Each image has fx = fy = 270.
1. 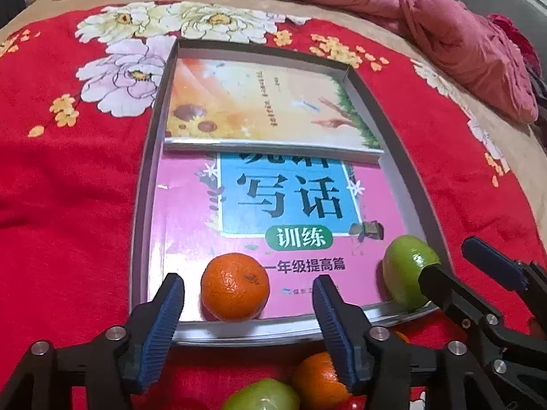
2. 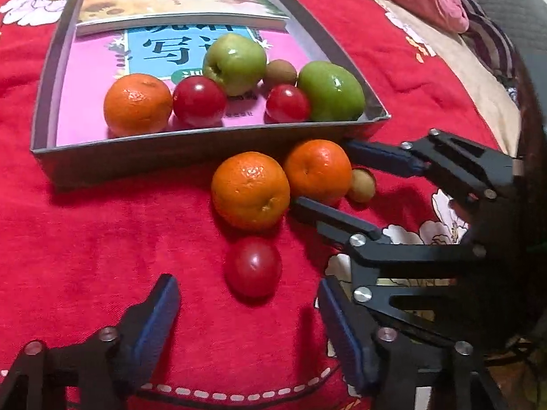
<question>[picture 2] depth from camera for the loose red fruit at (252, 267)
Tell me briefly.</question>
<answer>Around 129 mm.</answer>
